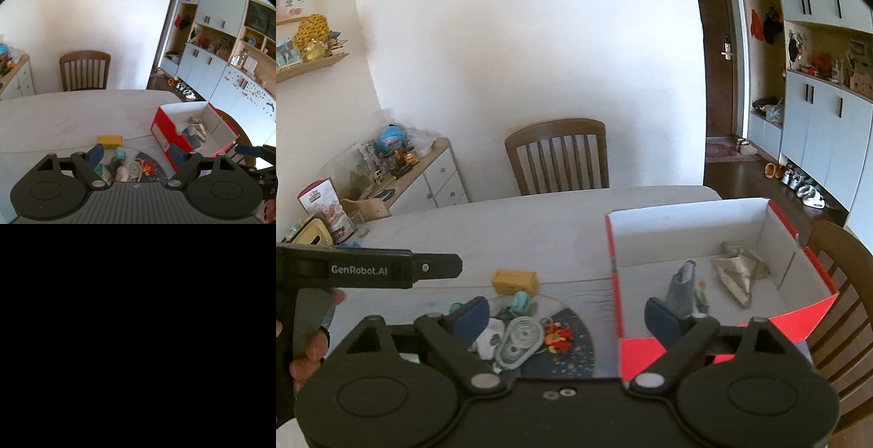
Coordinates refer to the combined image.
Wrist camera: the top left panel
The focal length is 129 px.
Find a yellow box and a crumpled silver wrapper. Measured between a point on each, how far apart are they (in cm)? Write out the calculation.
Yellow box: at (109, 139), depth: about 36.3 cm
Crumpled silver wrapper: at (198, 124), depth: about 47.8 cm
Offset in the image plane: about 32.9 cm
Depth offset = 47.8 - 36.3 = 11.5 cm
Distance = sqrt(offset in the image plane^2 + depth offset^2) = sqrt(32.9^2 + 11.5^2) = 34.9 cm
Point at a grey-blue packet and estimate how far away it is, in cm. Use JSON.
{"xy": [192, 138], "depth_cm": 39.3}
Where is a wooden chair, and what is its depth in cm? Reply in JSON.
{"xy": [84, 70], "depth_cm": 107.7}
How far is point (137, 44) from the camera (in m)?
1.167
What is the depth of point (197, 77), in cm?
218.2
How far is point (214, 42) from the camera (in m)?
1.937
